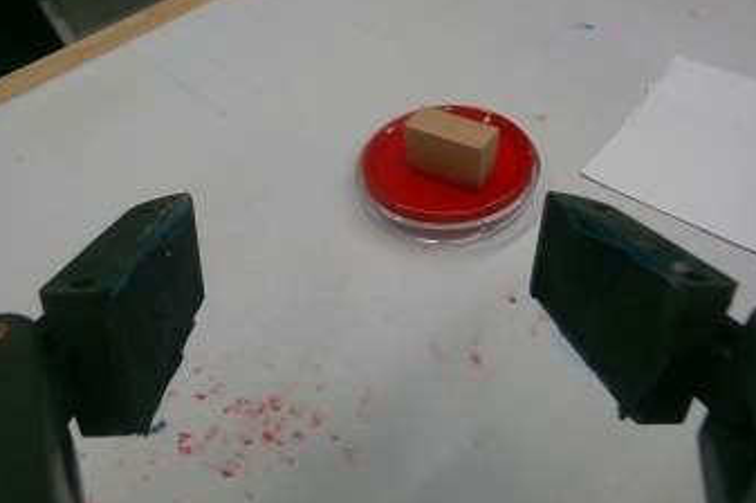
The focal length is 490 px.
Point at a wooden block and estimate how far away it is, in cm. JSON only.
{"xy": [449, 142], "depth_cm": 19.2}
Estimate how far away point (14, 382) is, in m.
0.061
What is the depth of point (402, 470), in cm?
15.2
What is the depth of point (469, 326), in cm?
17.9
